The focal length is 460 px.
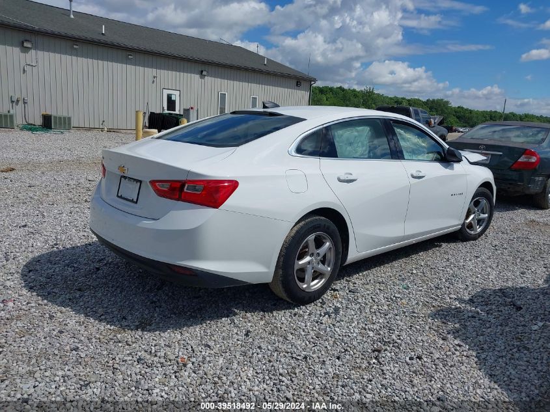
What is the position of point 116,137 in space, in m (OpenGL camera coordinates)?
(-6.00, 2.61, -17.25)

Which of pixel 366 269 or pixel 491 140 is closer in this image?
pixel 366 269

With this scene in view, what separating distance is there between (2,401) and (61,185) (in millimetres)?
5794

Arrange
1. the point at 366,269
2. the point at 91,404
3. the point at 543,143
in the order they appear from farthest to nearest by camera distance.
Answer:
the point at 543,143 > the point at 366,269 > the point at 91,404

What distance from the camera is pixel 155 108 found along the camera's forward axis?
71.5ft

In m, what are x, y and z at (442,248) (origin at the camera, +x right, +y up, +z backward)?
(2.06, -0.53, -5.59)

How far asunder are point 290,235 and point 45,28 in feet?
61.5

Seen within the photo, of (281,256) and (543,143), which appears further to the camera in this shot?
(543,143)

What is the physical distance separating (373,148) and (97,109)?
18148 mm

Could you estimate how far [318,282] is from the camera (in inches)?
149

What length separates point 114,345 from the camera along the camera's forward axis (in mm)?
3008

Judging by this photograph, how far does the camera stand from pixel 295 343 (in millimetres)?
3201

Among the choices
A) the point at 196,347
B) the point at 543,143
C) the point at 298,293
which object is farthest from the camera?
the point at 543,143

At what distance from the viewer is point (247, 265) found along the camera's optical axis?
323cm

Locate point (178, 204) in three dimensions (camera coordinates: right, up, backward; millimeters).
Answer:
(-649, 9, -3053)

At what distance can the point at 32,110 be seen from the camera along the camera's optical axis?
59.5 feet

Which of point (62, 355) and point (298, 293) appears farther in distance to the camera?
point (298, 293)

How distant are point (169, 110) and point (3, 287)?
19.8 metres

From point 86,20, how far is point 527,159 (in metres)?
21.0

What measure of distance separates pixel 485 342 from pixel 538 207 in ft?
20.3

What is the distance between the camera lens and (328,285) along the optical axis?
3869 millimetres

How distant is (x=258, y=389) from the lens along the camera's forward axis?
2.67m

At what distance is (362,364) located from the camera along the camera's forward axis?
3.00 meters
